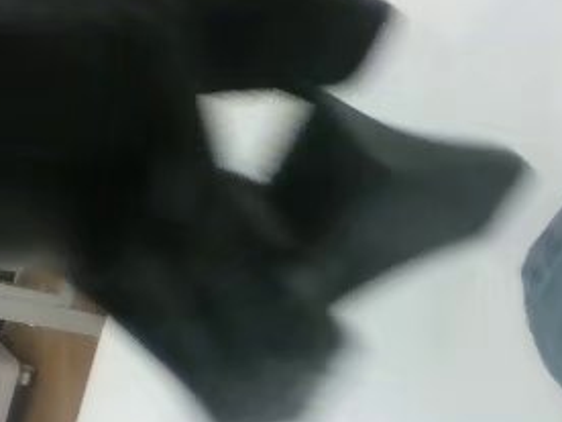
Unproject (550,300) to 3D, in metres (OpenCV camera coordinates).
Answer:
(0.093, 0.031, 0.423)

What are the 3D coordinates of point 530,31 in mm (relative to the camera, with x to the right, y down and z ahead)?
(102, -73, 515)

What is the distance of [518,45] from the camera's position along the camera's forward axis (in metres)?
0.519

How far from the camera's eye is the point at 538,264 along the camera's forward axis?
43.5 centimetres

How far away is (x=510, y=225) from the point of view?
496 millimetres

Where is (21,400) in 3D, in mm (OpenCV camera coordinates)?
(-683, 499, 3254)

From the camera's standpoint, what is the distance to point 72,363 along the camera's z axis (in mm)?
2996

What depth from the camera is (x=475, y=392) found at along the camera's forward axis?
0.492 metres

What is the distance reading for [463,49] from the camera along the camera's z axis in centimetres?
55.2

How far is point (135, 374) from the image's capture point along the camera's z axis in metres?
0.759

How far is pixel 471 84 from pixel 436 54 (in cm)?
3.5

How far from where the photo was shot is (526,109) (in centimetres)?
50.6

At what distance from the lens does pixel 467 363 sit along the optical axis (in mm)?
501
